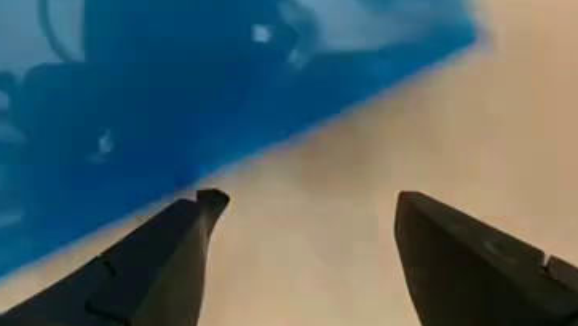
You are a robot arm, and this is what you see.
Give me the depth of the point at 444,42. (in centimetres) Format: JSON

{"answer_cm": 11.0}

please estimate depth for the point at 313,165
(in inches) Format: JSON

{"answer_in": 4.5}

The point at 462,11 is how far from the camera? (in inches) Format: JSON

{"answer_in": 4.3}

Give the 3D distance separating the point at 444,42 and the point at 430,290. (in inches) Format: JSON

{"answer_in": 2.0}

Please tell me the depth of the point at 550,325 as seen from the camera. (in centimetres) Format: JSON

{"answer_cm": 6.4}

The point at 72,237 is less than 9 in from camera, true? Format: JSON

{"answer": true}

